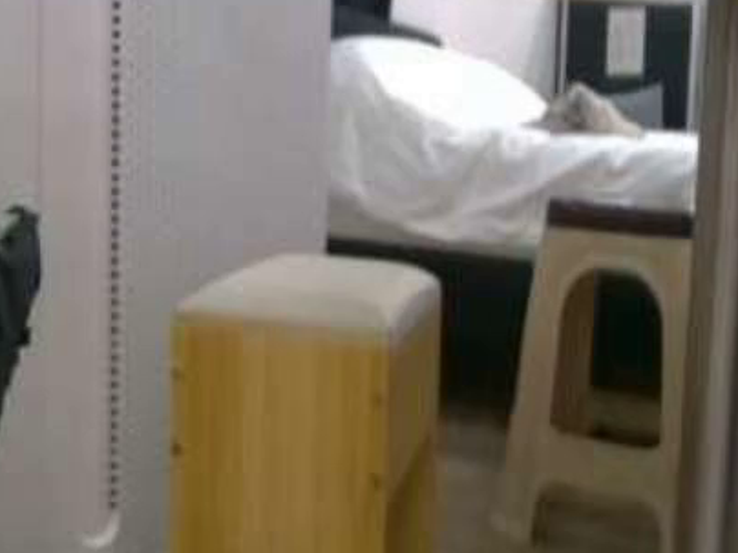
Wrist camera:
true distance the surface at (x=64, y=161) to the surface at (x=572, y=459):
35.4 in
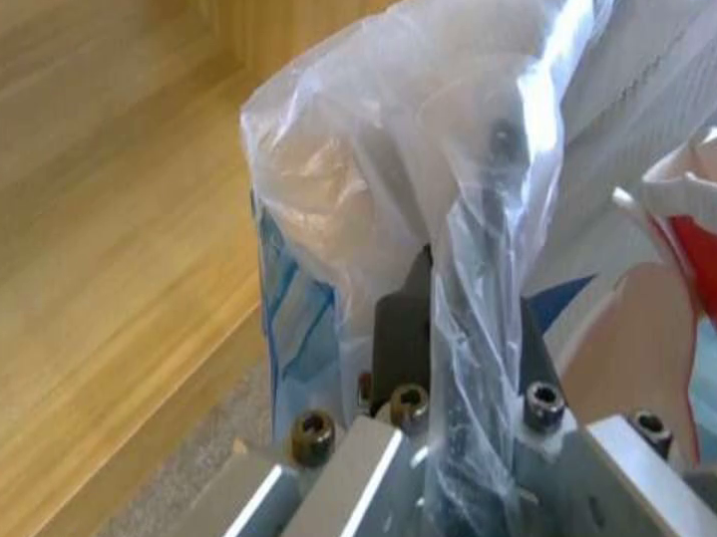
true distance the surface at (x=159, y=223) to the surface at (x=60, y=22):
8.1 in
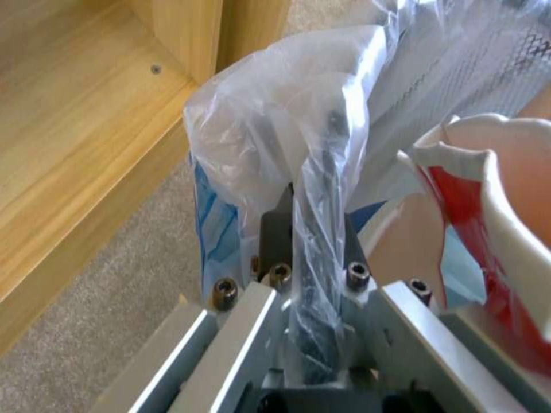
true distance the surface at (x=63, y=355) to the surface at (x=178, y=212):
8.1 in
